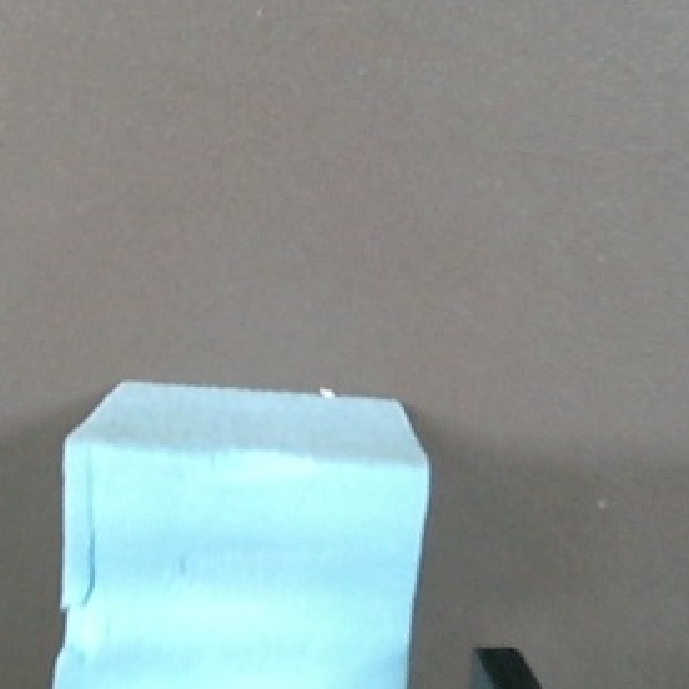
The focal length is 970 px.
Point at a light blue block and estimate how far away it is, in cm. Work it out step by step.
Position in the image: (243, 525)
Edges: (62, 594), (411, 620)
Size in the image = √((411 - 62)² + (620 - 594)²) = 350 px
Physical size ≈ 5.4 cm
Distance from the camera = focal length × physical size / size in the image = 970 × 5.4 / 350 = 15.0 cm
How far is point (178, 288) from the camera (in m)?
0.202
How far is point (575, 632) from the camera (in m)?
0.209
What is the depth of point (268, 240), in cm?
20.0
